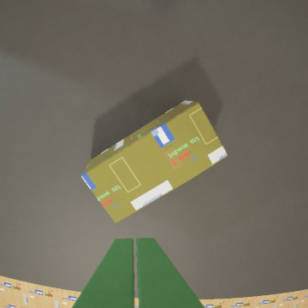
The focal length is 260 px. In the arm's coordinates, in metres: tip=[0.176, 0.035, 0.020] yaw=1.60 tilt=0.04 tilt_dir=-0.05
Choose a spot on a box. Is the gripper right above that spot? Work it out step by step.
Box: at (154, 160)
Going straight down, the gripper lands at: (133, 171)
Error right in the picture ~ 0.015 m
Error up in the picture ~ 0.008 m
Picture right, in the arm's axes = (cos(yaw), sin(yaw)) = (cos(1.60), sin(1.60)) = (-0.029, 1.000)
Picture up, in the arm's axes = (-sin(yaw), cos(yaw)) = (-1.000, -0.029)
Move = error right * picture right + error up * picture up = 0.015 * (-0.029, 1.000) + 0.008 * (-1.000, -0.029) = (-0.008, 0.015) m
New position = tip + move = (0.176, 0.035) + (-0.008, 0.015) = (0.168, 0.050) m
Length of the move = sqrt((-0.008)**2 + 0.015**2) = 0.017 m
Lined up (within 0.02 m)? 0.017 < 0.02, so yes
